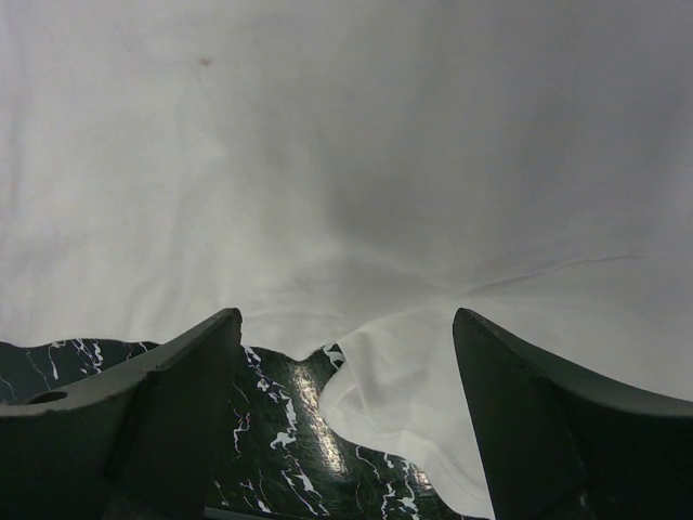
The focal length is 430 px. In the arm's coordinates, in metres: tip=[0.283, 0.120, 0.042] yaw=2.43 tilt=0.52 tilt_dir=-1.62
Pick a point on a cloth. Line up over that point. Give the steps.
Cloth: at (350, 170)
Spot straight below the gripper: (372, 278)
Gap right in the picture ≈ -0.009 m
Gap up in the picture ≈ 0.045 m
Picture right, in the arm's axes = (cos(yaw), sin(yaw)) = (cos(2.43), sin(2.43)) = (-0.757, 0.653)
Picture up, in the arm's axes = (-sin(yaw), cos(yaw)) = (-0.653, -0.757)
Move = gap right × picture right + gap up × picture up = -0.009 × (-0.757, 0.653) + 0.045 × (-0.653, -0.757) = (-0.023, -0.040) m
New position = tip + move = (0.283, 0.120) + (-0.023, -0.040) = (0.260, 0.080) m
Distance to move = √((-0.023)² + (-0.040)²) = 0.046 m
Already lined up (within 0.02 m)? 0.046 ≥ 0.02, so no
